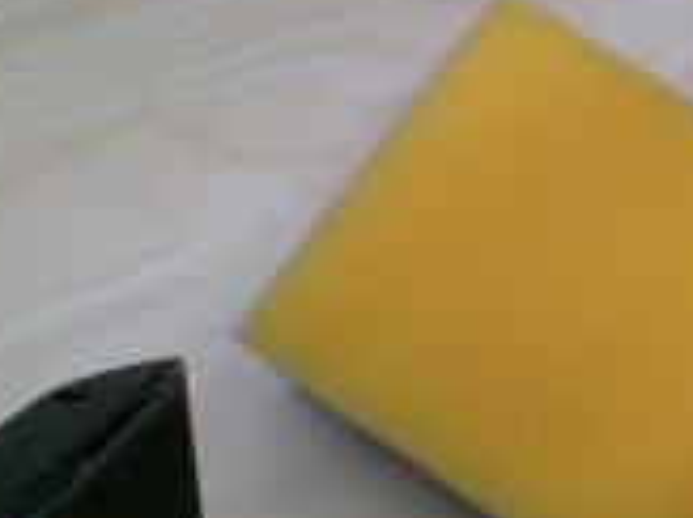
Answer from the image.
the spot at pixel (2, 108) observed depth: 202 mm
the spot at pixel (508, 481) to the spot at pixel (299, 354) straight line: 36 mm
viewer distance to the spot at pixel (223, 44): 198 mm
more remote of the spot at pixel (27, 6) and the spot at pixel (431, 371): the spot at pixel (27, 6)
